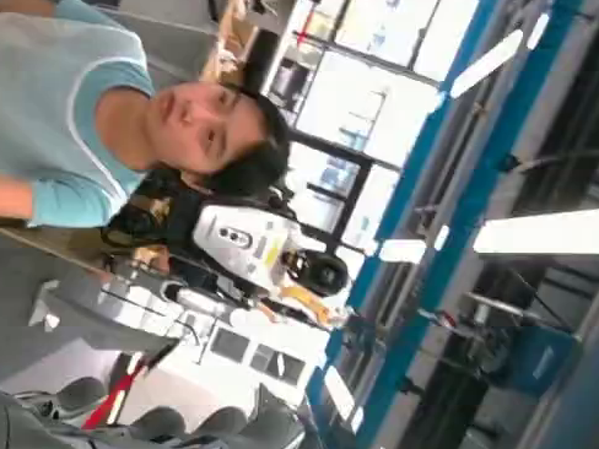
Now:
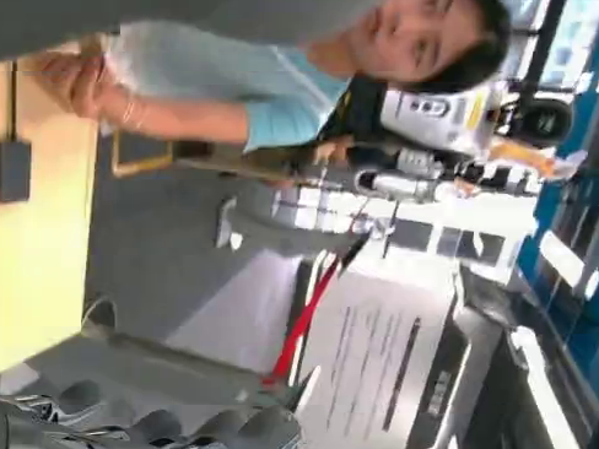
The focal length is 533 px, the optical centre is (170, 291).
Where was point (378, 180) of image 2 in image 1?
[182, 293]
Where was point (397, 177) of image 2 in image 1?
[200, 294]
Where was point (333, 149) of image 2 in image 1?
[153, 255]
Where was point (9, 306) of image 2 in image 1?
out of view
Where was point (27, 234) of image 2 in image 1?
out of view
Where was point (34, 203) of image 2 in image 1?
out of view
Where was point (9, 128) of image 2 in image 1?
out of view
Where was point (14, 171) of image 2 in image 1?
out of view
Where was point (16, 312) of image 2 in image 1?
out of view
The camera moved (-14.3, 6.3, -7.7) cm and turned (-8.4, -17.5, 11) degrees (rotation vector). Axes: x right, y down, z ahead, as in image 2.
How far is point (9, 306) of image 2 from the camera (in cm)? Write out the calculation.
Same point in image 1: out of view, so can't triangulate
Estimated depth: about 63.6 cm
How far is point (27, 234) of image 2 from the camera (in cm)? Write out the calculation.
Same point in image 1: out of view, so can't triangulate
Estimated depth: about 63.9 cm
